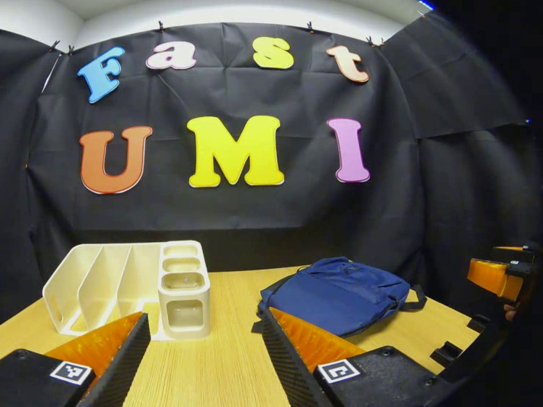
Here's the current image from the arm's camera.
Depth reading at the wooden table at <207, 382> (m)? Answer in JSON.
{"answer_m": 0.236}
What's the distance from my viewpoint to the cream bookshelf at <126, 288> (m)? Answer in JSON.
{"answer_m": 0.390}
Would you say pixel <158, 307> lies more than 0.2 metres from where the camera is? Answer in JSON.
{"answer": true}
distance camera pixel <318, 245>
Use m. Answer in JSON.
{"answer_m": 0.864}
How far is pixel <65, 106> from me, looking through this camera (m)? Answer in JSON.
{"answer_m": 0.605}
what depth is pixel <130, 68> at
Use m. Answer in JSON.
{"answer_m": 0.709}
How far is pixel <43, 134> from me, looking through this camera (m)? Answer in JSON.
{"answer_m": 0.561}
